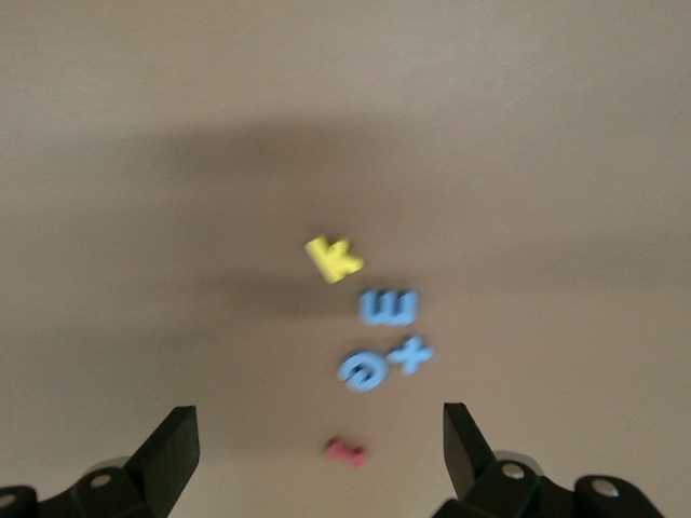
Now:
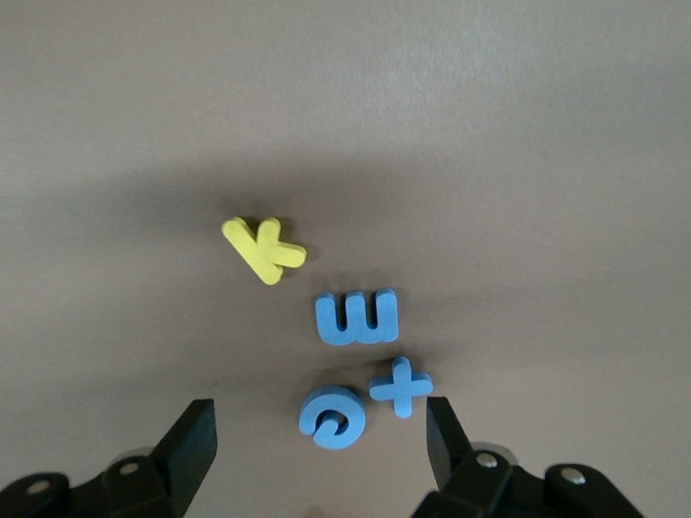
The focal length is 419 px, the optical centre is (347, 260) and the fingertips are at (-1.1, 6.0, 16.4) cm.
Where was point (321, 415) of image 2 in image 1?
[354, 368]
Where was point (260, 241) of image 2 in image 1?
[331, 254]
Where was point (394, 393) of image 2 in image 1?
[405, 357]
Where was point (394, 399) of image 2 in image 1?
[404, 362]
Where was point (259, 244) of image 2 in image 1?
[329, 256]
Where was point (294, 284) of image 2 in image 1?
[348, 282]
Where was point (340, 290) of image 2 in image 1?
[380, 288]
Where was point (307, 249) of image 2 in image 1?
[360, 261]
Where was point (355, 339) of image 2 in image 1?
[384, 321]
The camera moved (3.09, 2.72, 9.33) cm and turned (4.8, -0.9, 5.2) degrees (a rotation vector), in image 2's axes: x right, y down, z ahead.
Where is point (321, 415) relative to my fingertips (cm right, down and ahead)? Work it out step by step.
In image 1: (354, 368)
Lens distortion: small
Corrected for the turn = (354, 368) rotated by (-4.8, 0.9, -5.2) degrees = (372, 405)
Parallax in x = 372 - 321 = 51 px
Pixels from centre = 372 - 347 = 25 px
Depth = (focal length * move right - pixels from centre * move ahead) / parallax = (419 * 3.09 - 25 * 9.33) / 51 = (1294.71 - 233.25) / 51 = 1061.46 / 51 = 20.8 cm
Right of the camera = (x - centre x) * depth / focal length = (321 - 347) * 20.8 / 419 = -1.3 cm
Down from the camera = (y - centre y) * depth / focal length = (415 - 260) * 20.8 / 419 = 7.7 cm
Offset = (right, down, depth) - fingertips = (-1.3, 7.7, 20.8) - (-1.1, 6.0, 16.4) = (-0.2, 1.7, 4.4) cm
Between the fingers? no
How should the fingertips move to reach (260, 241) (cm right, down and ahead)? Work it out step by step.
In image 1: (331, 254)
Lens distortion: small
Corrected for the turn = (331, 254) rotated by (-4.8, 0.9, -5.2) degrees = (339, 290)
Parallax in x = 339 - 260 = 79 px
Pixels from centre = 339 - 347 = -8 px
Depth = (focal length * move right - pixels from centre * move ahead) / parallax = (419 * 3.09 - (-8) * 9.33) / 79 = (1294.71 - (-74.64)) / 79 = 1369.35 / 79 = 17.3 cm
Right of the camera = (x - centre x) * depth / focal length = (260 - 347) * 17.3 / 419 = -3.6 cm
Down from the camera = (y - centre y) * depth / focal length = (241 - 260) * 17.3 / 419 = -0.8 cm
Offset = (right, down, depth) - fingertips = (-3.6, -0.8, 17.3) - (-1.1, 6.0, 16.4) = (-2.5, -6.8, 0.9) cm
Between the fingers? no
